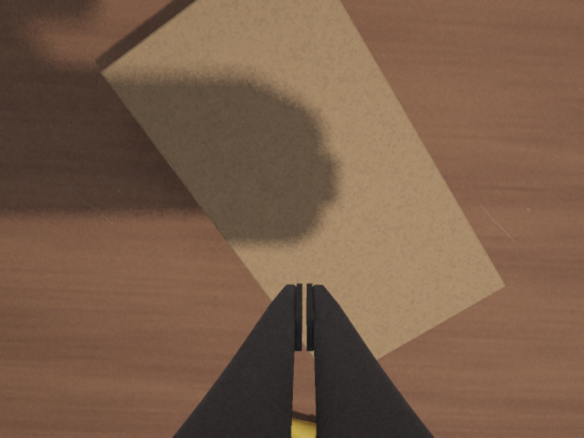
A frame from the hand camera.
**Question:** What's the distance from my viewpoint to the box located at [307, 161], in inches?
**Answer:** 6.0 inches

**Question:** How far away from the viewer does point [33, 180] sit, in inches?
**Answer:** 7.2 inches

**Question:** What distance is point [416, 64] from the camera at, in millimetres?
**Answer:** 168 millimetres

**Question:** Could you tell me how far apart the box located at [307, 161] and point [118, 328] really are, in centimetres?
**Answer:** 12.1 centimetres

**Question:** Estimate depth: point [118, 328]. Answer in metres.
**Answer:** 0.199 metres

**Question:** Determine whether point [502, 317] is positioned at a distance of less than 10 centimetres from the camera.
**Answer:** no

